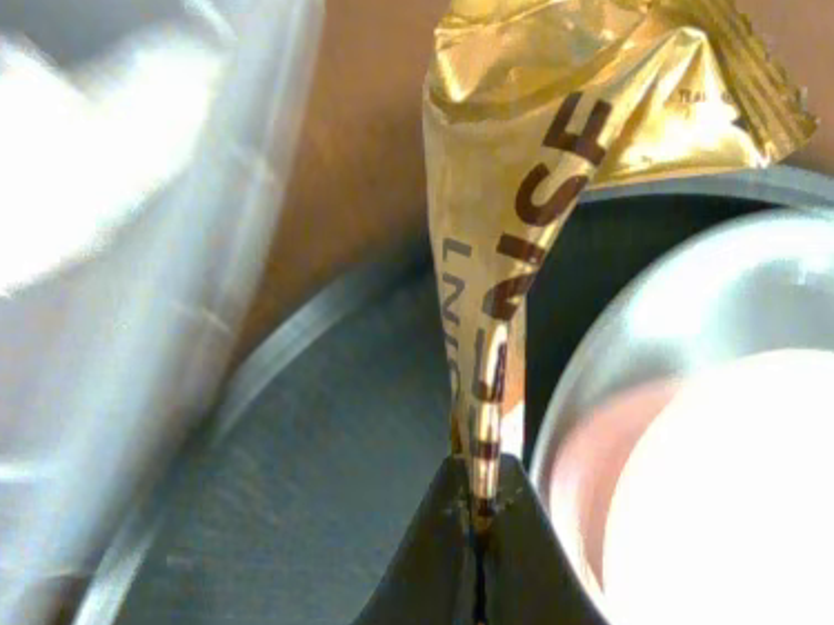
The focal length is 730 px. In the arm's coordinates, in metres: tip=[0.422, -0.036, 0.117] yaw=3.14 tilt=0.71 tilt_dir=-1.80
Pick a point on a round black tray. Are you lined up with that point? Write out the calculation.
Round black tray: pixel (252, 548)
Spot straight below the gripper: (407, 446)
Offset right in the picture ≈ -0.041 m
Offset up in the picture ≈ -0.027 m
Picture right, in the arm's axes = (cos(yaw), sin(yaw)) = (cos(3.14), sin(3.14)) = (-1.000, 0.002)
Picture up, in the arm's axes = (-sin(yaw), cos(yaw)) = (-0.002, -1.000)
Move = offset right * picture right + offset up * picture up = -0.041 * (-1.000, 0.002) + (-0.027) * (-0.002, -1.000) = (0.041, 0.027) m
Target = tip + move = (0.422, -0.036) + (0.041, 0.027) = (0.463, -0.009) m
Distance to move = sqrt(0.041^2 + 0.027^2) = 0.049 m
Lined up (within 0.02 m)? 0.049 >= 0.02, so no
